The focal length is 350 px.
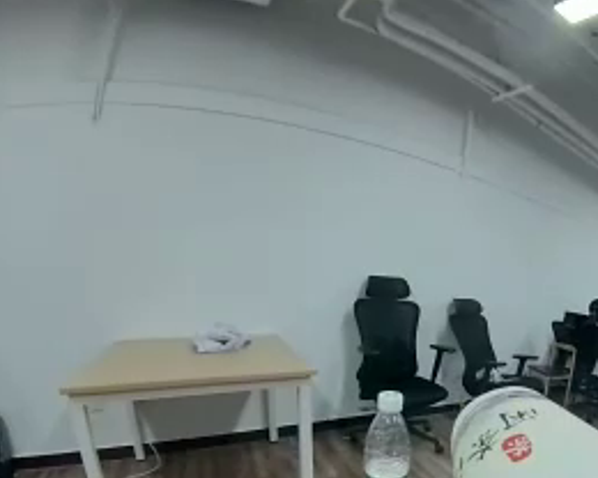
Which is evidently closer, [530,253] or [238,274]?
[238,274]

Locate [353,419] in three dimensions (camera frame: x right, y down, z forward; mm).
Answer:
(333, 1342, 2430)

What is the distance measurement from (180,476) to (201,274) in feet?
3.948

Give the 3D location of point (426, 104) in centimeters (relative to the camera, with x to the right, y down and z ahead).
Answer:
(92.4, -113.1, 281.5)

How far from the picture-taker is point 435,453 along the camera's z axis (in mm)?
1916

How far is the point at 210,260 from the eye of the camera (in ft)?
7.796

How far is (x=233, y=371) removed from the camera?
1.466 m

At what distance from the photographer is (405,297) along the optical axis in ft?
8.356

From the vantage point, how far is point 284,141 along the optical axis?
254.5 cm

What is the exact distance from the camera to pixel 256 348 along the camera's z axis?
1.943 meters

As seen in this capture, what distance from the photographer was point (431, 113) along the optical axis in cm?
281.9

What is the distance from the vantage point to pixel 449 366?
2629 mm

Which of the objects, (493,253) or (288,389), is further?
(493,253)

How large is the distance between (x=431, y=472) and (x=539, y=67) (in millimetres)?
3656

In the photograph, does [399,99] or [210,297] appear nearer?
[210,297]

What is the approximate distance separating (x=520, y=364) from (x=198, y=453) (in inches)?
100.19

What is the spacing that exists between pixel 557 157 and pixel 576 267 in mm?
1270

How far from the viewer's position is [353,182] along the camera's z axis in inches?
103.03

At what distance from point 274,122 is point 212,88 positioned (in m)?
0.452

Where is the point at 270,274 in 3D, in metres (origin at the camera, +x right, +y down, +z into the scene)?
(-0.189, 0.227, 2.442)

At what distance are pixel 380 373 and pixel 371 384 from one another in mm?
115
